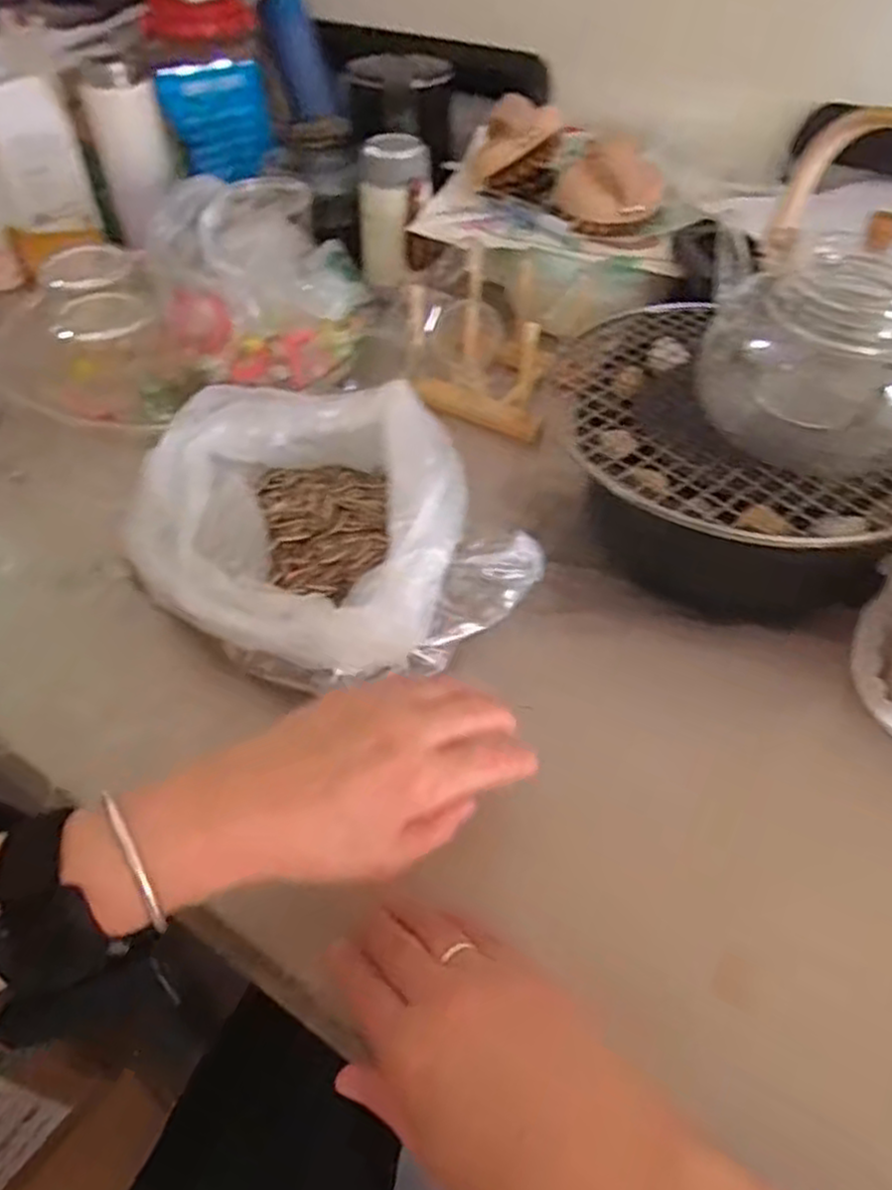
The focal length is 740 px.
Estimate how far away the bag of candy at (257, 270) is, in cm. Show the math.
Edge pixels: (154, 283), (363, 283)
Real size ≈ 17.6 cm
Apparent size = 363 − 154 = 209 px
Distance = focal length × real size / apparent size = 740 × 17.6 / 209 = 62.3 cm
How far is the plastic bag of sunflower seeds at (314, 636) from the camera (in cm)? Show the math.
Edge pixels: (124, 551), (544, 554)
Real size ≈ 27.0 cm
Apparent size = √((544 − 124)² + (554 − 551)²) = 420 px
Distance = focal length × real size / apparent size = 740 × 27.0 / 420 = 47.6 cm
